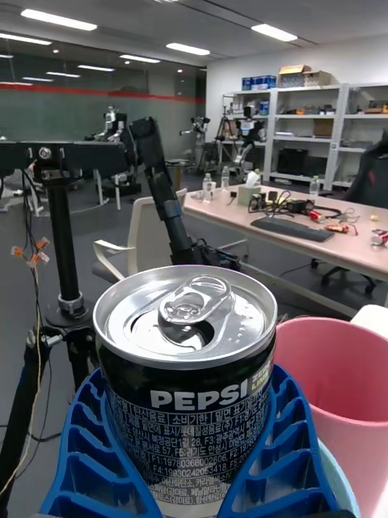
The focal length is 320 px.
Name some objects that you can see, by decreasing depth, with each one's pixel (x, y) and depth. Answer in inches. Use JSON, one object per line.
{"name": "black tripod", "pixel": [215, 154], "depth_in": 298.8}
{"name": "metal shelf", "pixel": [275, 174], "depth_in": 287.3}
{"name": "metal shelf", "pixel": [306, 139], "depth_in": 259.3}
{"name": "cardboard box", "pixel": [289, 76], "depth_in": 254.6}
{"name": "cardboard box", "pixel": [322, 128], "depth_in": 254.1}
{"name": "metal shelf", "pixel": [351, 150], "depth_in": 242.1}
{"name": "cardboard box", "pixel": [319, 78], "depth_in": 241.7}
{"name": "metal shelf", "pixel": [377, 116], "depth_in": 228.7}
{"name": "clear plastic bottle", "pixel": [225, 171], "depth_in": 107.3}
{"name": "clear plastic bottle", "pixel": [207, 181], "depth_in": 93.1}
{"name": "clear plastic bottle", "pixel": [314, 184], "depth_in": 89.5}
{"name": "tissue box", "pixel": [245, 193], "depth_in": 88.5}
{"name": "red and white can", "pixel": [315, 215], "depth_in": 75.4}
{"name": "white office chair", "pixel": [148, 247], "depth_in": 72.6}
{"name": "black keyboard", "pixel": [272, 224], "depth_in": 70.3}
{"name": "black tripod", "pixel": [69, 320], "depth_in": 22.7}
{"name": "pink plastic cup", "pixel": [341, 367], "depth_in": 16.0}

